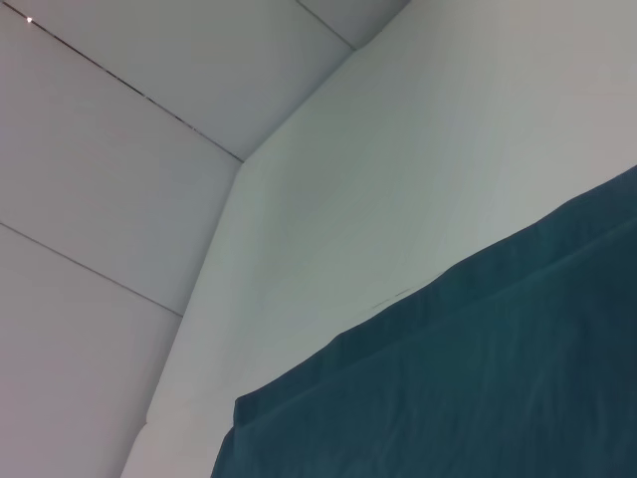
### Work out whether the white table located at (x=418, y=179) or the blue shirt located at (x=467, y=389) is the more distant one.
white table

### Is point (x=141, y=123) nearer to the camera than point (x=433, y=202), or the other way round?
point (x=433, y=202)

### hey which is further back, the pale tiled floor located at (x=100, y=198) or point (x=531, y=365)
pale tiled floor located at (x=100, y=198)

### Which would the camera see as farther away: point (x=248, y=149) or point (x=492, y=227)?
point (x=248, y=149)

